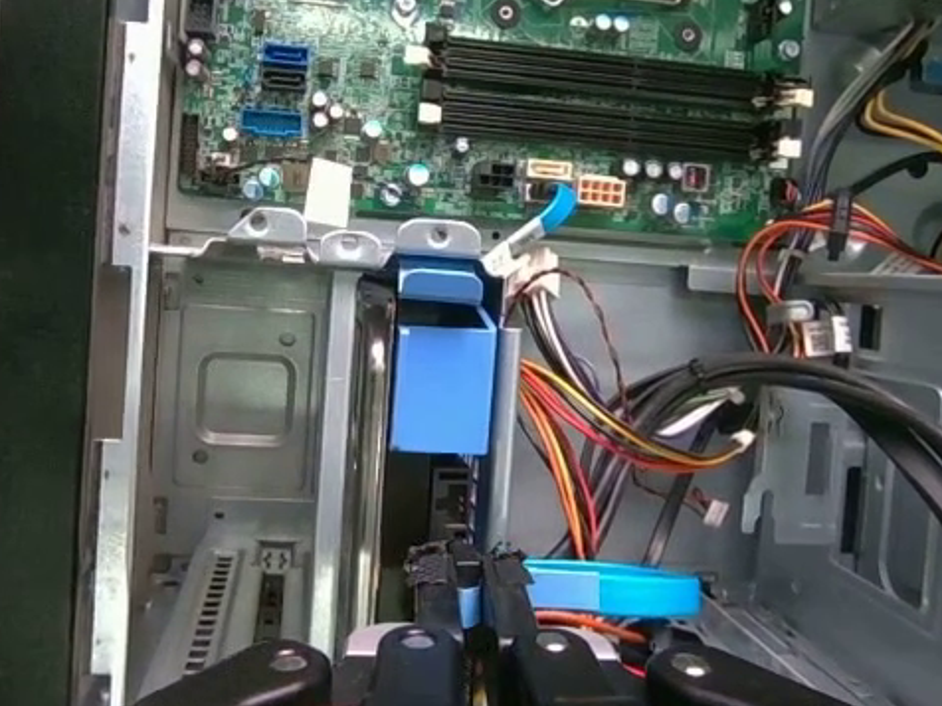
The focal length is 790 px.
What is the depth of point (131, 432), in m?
0.15
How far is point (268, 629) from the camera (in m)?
0.24
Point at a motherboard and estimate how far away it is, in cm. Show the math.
Pixel: (481, 6)
Edges: (186, 0), (801, 24)
Size in pixels = sqrt((801 - 186)^2 + (24 - 0)^2) = 615 px
Actual size ≈ 24.9 cm
Distance = focal length * actual size / size in pixels = 790 * 24.9 / 615 = 32.0 cm
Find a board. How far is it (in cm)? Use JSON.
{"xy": [355, 20], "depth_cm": 30.1}
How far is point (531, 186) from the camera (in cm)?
30.4
